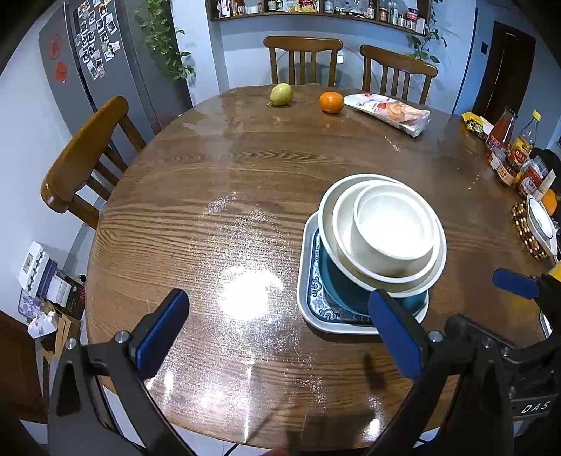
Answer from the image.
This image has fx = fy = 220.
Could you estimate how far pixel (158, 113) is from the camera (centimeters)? The z-distance from the camera to pixel (158, 113) is 100 cm.
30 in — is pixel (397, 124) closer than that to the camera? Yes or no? Yes.
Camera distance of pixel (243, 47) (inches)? The camera sees pixel (243, 47) at a depth of 41 in.
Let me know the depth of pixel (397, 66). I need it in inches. Relative to the camera, pixel (397, 66) sits at a depth of 30 in.
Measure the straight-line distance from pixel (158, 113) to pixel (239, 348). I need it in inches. As the crow flies, pixel (158, 113) to pixel (239, 348) is 53 in.
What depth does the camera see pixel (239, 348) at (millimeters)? In camera coordinates, pixel (239, 348) has a depth of 196 mm.
